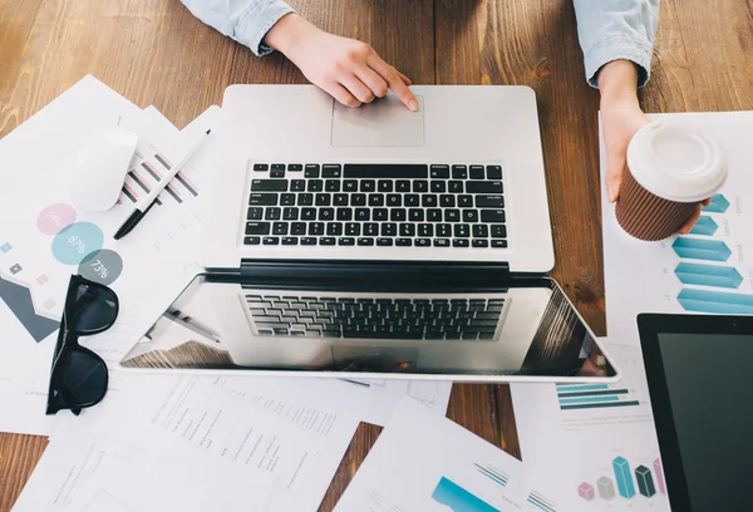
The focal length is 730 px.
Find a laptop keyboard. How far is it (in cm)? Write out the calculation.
Location: (377, 206)
Endpoints: (249, 203), (502, 206)
Apparent size = √((502 − 249)² + (206 − 203)²) = 253 px
True size ≈ 25.5 cm
Distance = focal length × true size / apparent size = 730 × 25.5 / 253 = 73.6 cm
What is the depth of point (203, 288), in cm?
70.8
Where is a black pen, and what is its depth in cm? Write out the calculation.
Location: (158, 190)
Endpoints: (116, 239), (210, 129)
Apparent size = √((210 − 116)² + (239 − 129)²) = 145 px
True size ≈ 15.1 cm
Distance = focal length × true size / apparent size = 730 × 15.1 / 145 = 76.0 cm
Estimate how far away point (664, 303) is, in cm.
70.5
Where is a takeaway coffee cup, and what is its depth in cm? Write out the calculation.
Location: (667, 178)
Endpoints: (631, 235), (698, 129)
Apparent size = √((698 − 631)² + (235 − 129)²) = 125 px
True size ≈ 10.6 cm
Distance = focal length × true size / apparent size = 730 × 10.6 / 125 = 61.9 cm
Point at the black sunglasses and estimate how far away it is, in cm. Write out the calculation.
Location: (74, 357)
Endpoints: (70, 410), (92, 281)
Apparent size = √((92 − 70)² + (410 − 281)²) = 131 px
True size ≈ 12.8 cm
Distance = focal length × true size / apparent size = 730 × 12.8 / 131 = 71.3 cm
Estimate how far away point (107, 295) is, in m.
0.735
